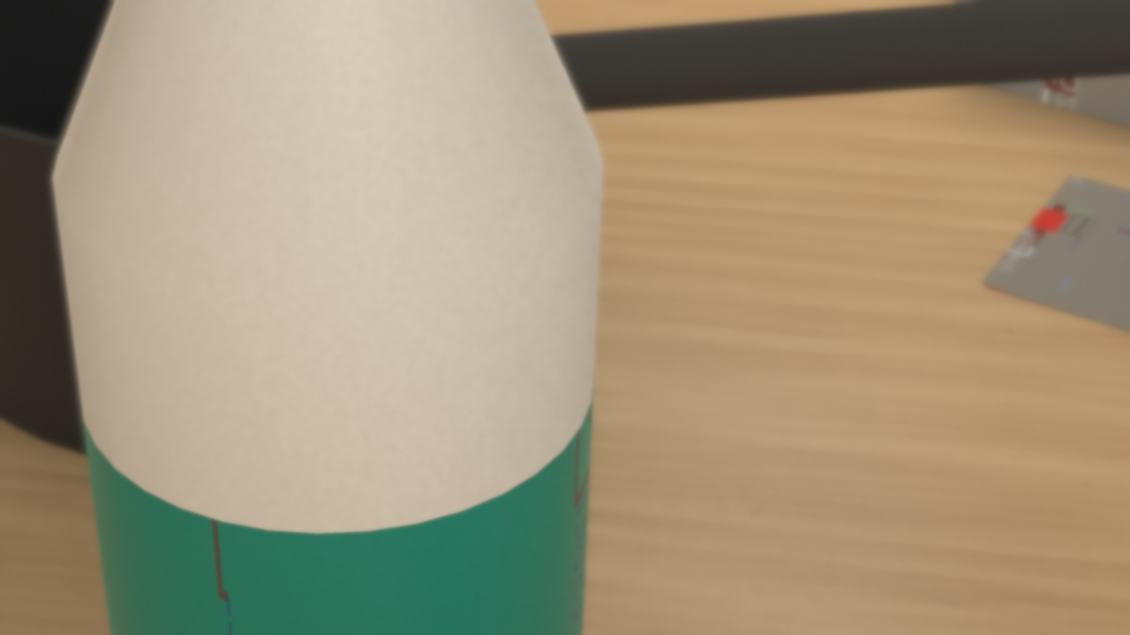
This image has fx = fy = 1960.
* **point (x=100, y=583) distance to camera:** 0.478m
* **nearer item, point (x=877, y=30) vs point (x=887, y=95):** Point (x=877, y=30)
* **point (x=171, y=298) or point (x=575, y=56) in front:** Point (x=171, y=298)
* **measured distance point (x=136, y=497) to point (x=575, y=56):** 0.270m
* **3D dist point (x=171, y=298) to point (x=877, y=30):** 0.292m
